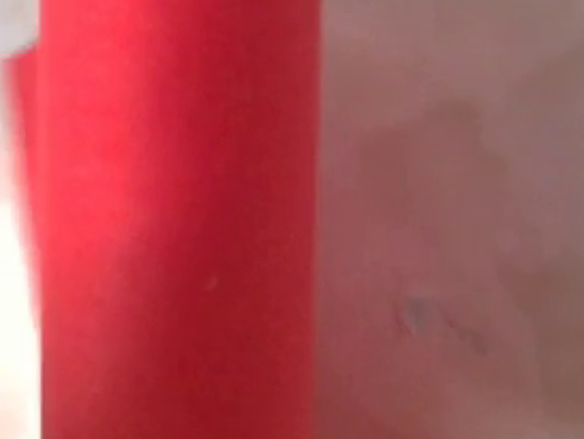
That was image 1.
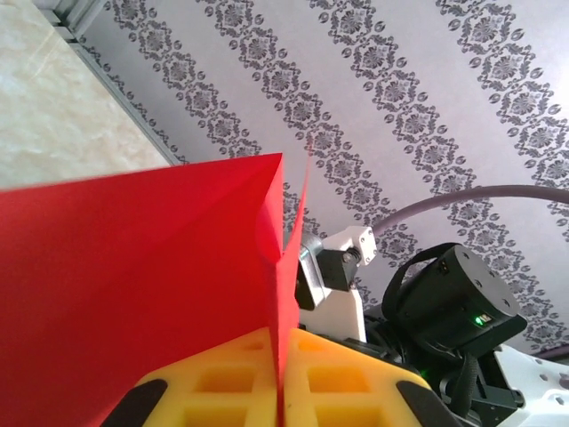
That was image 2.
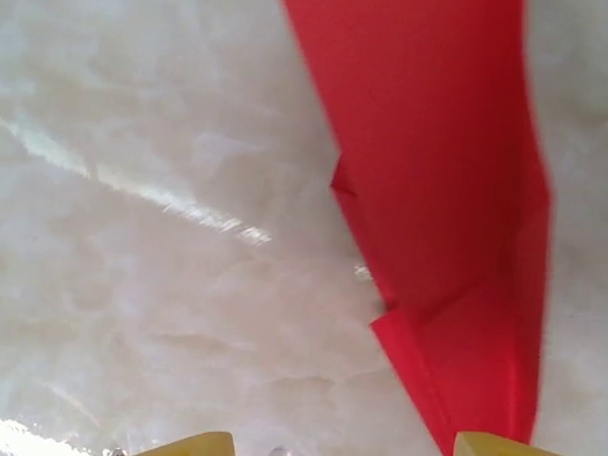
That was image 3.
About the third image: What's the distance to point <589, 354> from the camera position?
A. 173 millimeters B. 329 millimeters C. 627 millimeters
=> A. 173 millimeters
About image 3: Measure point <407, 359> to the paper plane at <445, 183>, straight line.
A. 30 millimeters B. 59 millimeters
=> B. 59 millimeters
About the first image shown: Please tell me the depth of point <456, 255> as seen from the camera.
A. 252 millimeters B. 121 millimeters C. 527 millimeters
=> B. 121 millimeters
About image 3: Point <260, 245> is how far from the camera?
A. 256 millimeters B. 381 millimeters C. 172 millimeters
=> C. 172 millimeters
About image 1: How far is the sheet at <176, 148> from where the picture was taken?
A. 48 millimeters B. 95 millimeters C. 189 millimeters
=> A. 48 millimeters
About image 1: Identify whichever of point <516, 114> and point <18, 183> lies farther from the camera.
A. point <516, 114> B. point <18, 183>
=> B. point <18, 183>
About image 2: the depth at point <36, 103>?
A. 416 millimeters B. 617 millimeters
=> A. 416 millimeters
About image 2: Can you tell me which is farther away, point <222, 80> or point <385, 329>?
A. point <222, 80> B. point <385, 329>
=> A. point <222, 80>
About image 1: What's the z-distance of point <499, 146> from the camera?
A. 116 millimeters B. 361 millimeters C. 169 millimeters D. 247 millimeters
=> A. 116 millimeters
